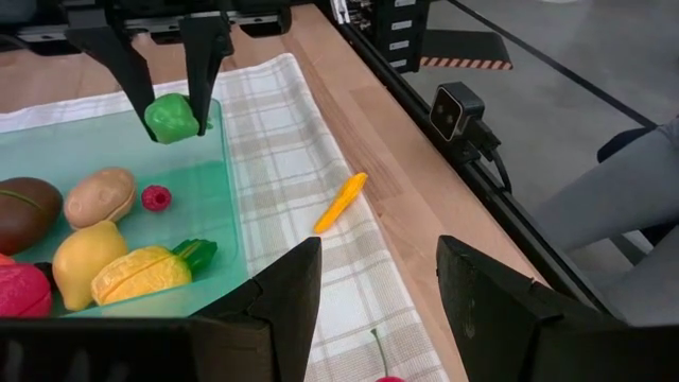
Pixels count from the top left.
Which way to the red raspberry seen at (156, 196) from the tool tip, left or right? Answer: left
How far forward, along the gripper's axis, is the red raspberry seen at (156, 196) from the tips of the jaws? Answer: 177 mm
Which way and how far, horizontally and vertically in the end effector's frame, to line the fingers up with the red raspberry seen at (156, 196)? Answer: left: 170 mm; down: 46 mm
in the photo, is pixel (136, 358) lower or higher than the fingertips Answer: lower
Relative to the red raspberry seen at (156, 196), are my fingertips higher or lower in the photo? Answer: lower
